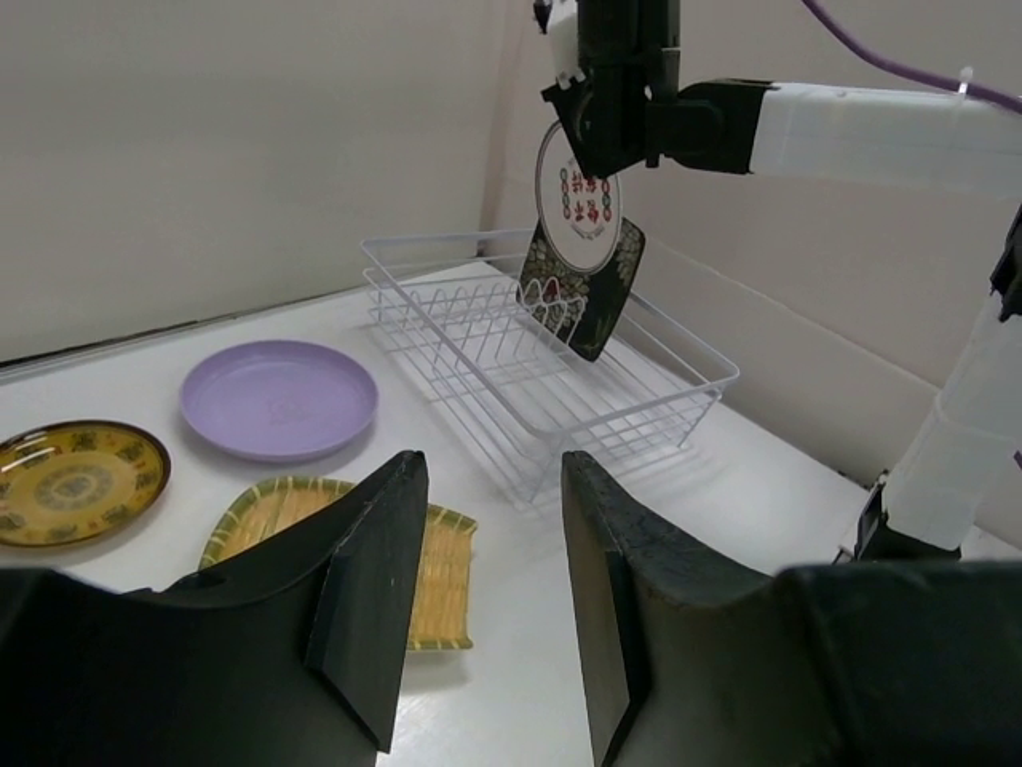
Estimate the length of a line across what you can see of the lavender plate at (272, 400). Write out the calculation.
Actual size ≈ 19.4 cm
Edge pixels: (181, 401), (377, 401)
Size in the image = 377 - 181 = 196 px
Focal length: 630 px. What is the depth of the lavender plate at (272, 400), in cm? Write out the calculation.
Depth = focal length * actual size / size in the image = 630 * 19.4 / 196 = 62.4 cm
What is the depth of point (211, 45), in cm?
64.1
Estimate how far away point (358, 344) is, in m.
0.799
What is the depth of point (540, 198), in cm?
73.9
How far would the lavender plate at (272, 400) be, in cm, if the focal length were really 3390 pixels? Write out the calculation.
Depth = focal length * actual size / size in the image = 3390 * 19.4 / 196 = 335.5 cm
